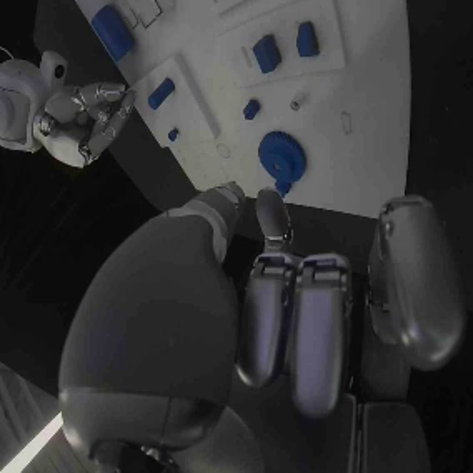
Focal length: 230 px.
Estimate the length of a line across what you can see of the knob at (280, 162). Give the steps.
Physical span ≈ 5.4 cm
Opposite edges: (265, 171), (304, 148)
Apparent span = √((304 - 265)² + (171 - 148)²) = 45 px
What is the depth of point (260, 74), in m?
0.199
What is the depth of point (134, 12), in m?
0.197
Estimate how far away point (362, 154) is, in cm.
20.9
